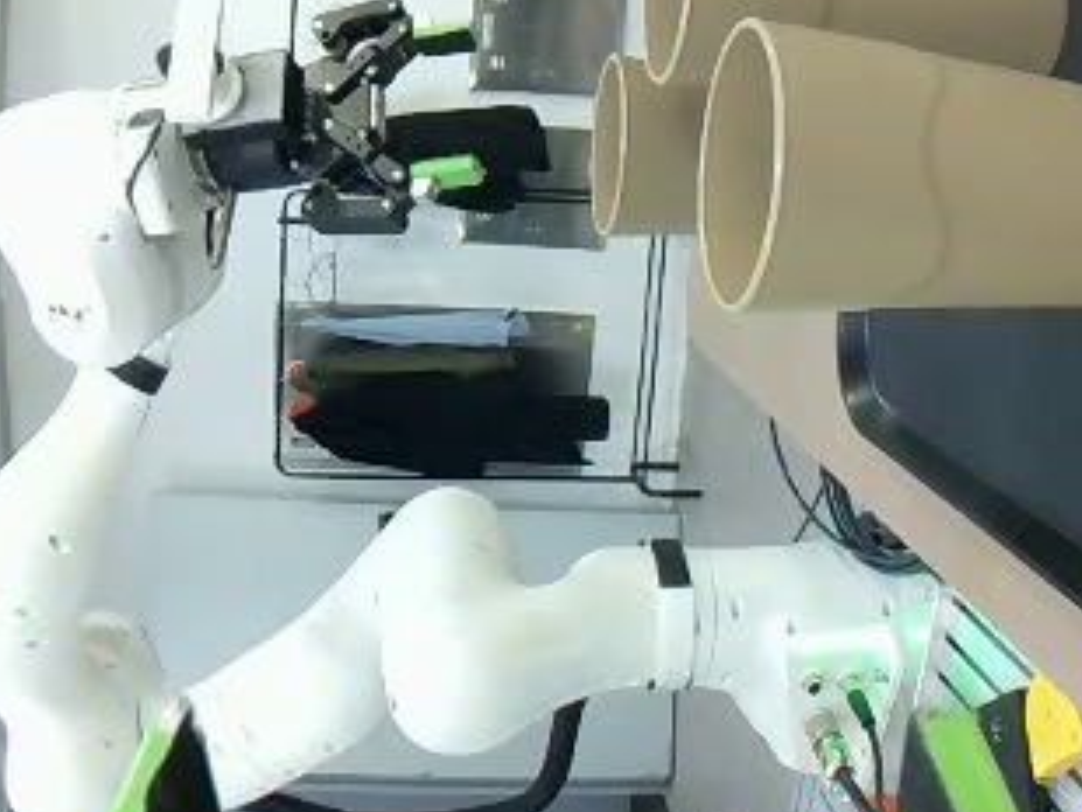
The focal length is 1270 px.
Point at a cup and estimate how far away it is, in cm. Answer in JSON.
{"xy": [870, 176], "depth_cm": 32.8}
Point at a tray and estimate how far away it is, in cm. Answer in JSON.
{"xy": [1073, 428], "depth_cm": 44.8}
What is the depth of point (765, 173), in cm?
39.9
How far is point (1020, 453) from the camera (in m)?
0.488
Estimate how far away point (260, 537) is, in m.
4.421
